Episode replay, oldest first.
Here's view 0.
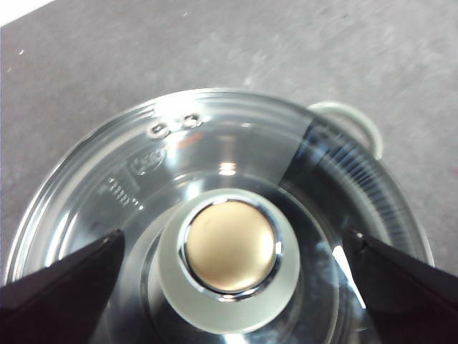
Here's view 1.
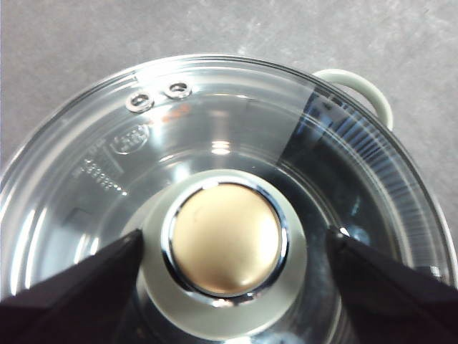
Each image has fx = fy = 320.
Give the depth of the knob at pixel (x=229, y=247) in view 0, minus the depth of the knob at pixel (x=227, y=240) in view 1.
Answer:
25mm
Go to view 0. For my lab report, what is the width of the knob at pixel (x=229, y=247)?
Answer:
38mm
